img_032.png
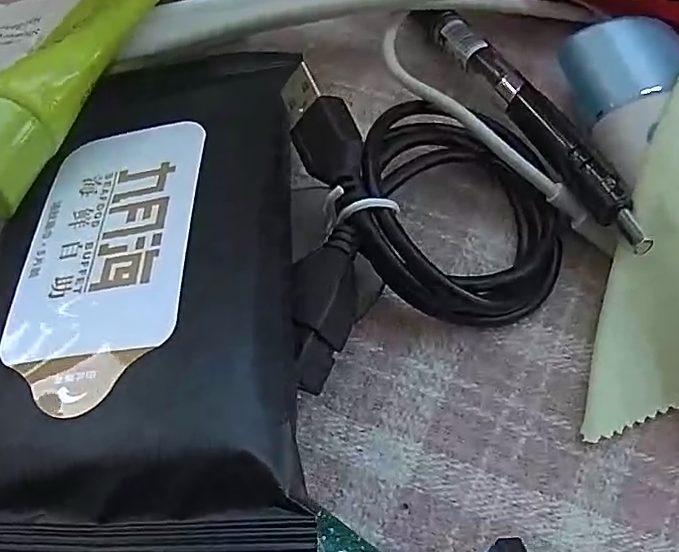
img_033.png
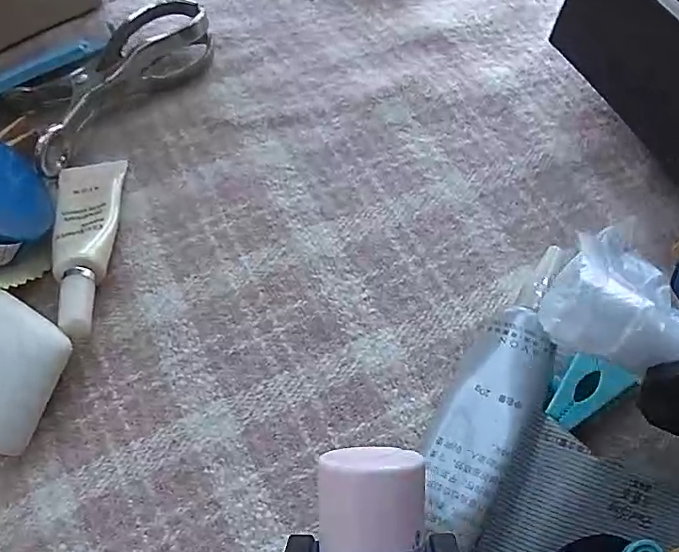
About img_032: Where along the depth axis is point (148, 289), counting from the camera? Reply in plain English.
Depth: 11 centimetres.
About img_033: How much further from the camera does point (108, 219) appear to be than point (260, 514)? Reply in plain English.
4 centimetres.
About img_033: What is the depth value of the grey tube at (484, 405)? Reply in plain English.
It's 15 centimetres away.
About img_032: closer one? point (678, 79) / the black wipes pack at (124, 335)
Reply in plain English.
The closer one is the black wipes pack at (124, 335).
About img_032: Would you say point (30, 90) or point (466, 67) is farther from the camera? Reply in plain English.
Point (466, 67) is further.
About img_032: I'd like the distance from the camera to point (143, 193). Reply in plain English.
Around 13 centimetres.
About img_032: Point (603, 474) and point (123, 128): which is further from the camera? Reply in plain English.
The more distant is point (123, 128).
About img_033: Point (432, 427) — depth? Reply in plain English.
That's 15 centimetres.
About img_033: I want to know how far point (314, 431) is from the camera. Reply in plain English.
About 15 centimetres from the camera.
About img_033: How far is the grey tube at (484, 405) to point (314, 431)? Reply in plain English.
I'd say 4 centimetres.
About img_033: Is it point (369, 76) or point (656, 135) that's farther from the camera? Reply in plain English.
Looks like point (369, 76).
